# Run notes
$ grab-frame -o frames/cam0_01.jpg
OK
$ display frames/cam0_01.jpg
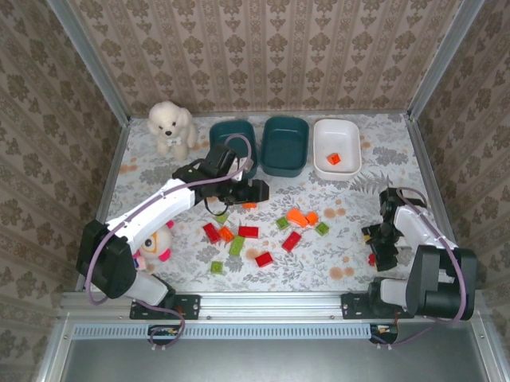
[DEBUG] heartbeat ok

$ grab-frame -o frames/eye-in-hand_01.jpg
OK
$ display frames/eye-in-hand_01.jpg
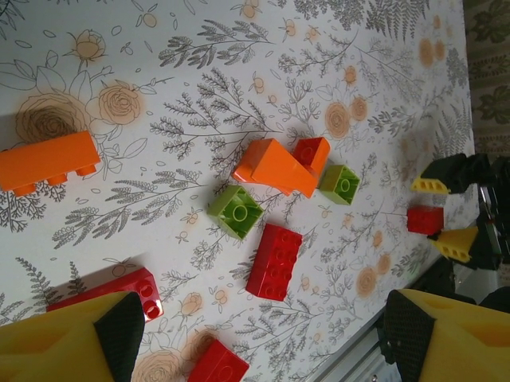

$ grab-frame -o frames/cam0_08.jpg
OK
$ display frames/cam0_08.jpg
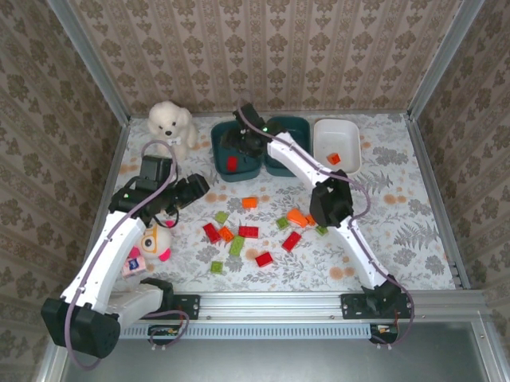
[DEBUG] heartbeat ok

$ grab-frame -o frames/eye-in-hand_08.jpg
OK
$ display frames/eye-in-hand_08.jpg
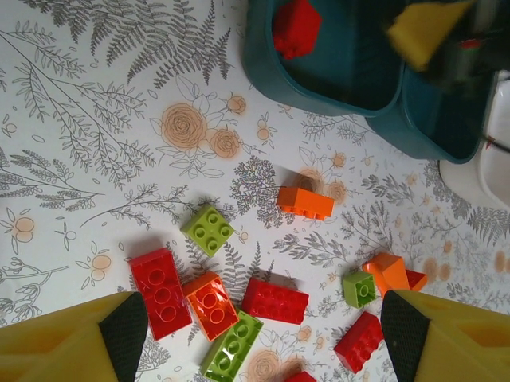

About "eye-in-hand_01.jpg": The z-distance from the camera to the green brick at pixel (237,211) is 249 millimetres.
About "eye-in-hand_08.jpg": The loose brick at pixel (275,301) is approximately 33 millimetres in width.
